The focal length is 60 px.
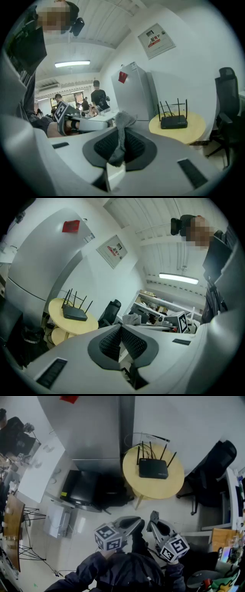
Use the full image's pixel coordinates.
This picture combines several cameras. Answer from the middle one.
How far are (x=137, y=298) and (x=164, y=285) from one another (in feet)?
5.39

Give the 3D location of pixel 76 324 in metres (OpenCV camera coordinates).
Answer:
(-0.409, 0.258, 0.401)

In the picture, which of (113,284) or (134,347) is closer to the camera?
(134,347)

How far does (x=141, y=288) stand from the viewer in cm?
266.8

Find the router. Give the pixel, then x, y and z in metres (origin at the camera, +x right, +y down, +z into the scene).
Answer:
(75, 313), at (-0.465, 0.179, 0.458)

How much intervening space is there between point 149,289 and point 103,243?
2821 mm

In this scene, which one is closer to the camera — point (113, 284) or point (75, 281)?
point (75, 281)

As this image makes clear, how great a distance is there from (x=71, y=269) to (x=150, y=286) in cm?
317.8

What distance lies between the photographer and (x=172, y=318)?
0.454 ft

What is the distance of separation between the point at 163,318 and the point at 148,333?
16.2 centimetres

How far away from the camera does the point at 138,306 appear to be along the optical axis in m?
2.54

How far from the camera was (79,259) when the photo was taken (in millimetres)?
658

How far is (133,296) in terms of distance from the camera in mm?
2315

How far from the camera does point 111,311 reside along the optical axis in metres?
1.50

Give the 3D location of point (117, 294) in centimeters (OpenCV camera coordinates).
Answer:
(-14.7, -2.5, 165.7)

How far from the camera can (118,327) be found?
0.09 meters

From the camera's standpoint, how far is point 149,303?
243.9 cm

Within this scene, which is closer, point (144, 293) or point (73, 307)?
point (73, 307)
